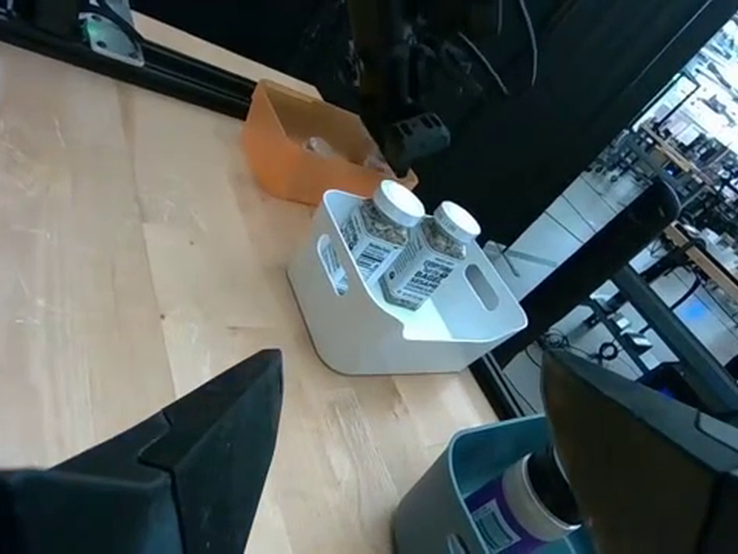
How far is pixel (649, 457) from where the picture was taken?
7 centimeters.

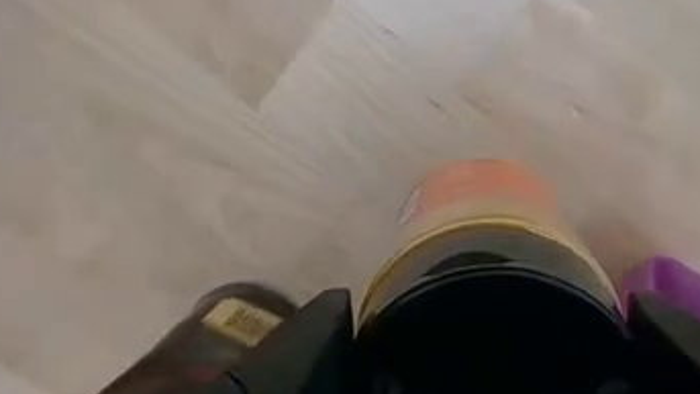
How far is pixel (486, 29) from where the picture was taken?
22 centimeters.

